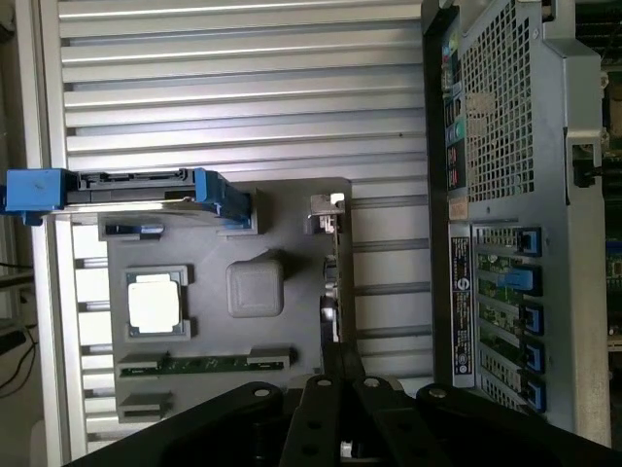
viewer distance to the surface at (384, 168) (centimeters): 35
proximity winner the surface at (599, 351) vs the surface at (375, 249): surface at (599, 351)
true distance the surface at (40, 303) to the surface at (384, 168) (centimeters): 34
